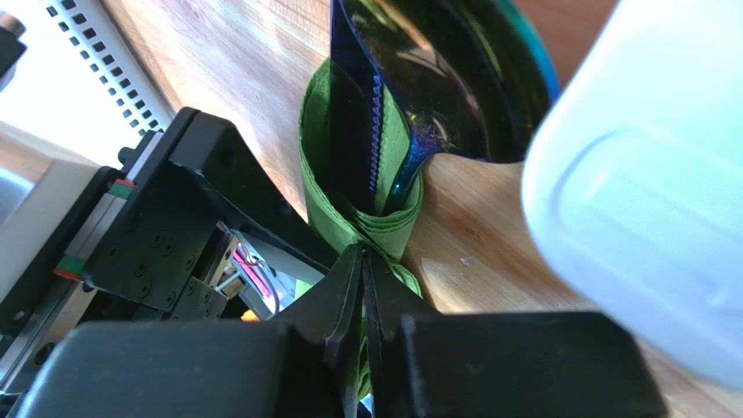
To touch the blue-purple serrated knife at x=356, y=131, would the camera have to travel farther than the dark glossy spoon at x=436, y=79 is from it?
Yes.
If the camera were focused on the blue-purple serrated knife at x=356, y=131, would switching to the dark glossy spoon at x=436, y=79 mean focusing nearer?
Yes.
